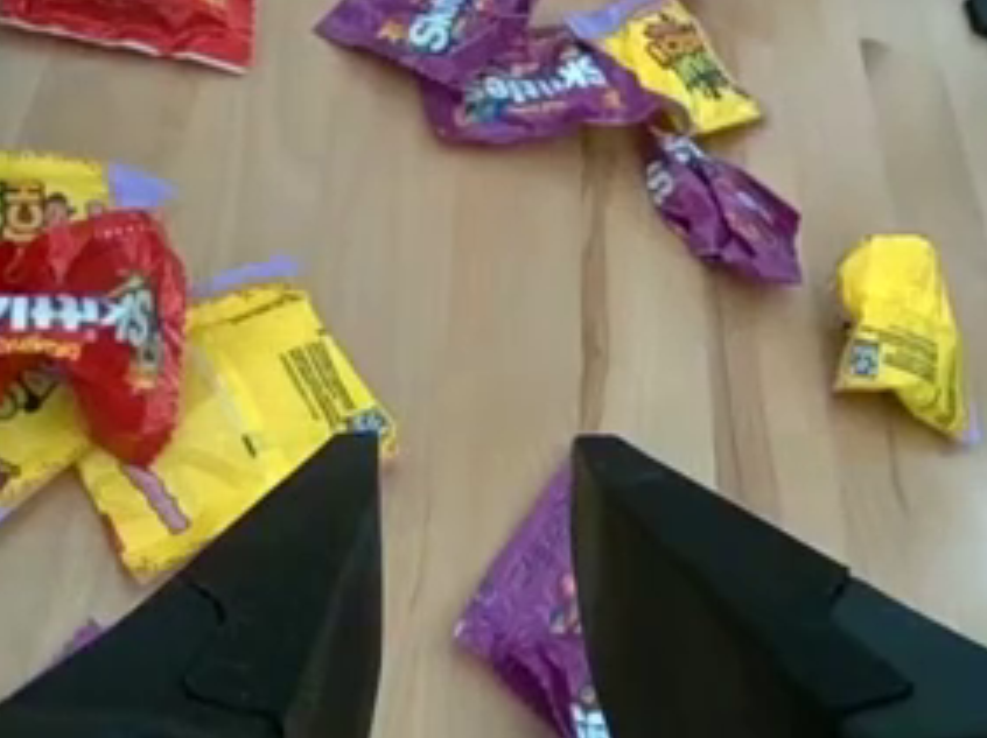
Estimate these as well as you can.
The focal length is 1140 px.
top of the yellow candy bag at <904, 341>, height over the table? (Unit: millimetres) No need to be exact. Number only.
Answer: 30
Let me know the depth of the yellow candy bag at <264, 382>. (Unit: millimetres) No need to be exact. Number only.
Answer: 308
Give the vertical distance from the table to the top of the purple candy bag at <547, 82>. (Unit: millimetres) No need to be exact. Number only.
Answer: 20
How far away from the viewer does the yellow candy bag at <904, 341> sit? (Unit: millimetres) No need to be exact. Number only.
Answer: 385
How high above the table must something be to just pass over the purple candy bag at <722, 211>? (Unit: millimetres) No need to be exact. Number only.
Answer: 15
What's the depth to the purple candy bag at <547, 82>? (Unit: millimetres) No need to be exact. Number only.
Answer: 412
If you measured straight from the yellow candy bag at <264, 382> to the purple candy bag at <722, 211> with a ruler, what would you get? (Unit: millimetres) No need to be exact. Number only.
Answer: 188
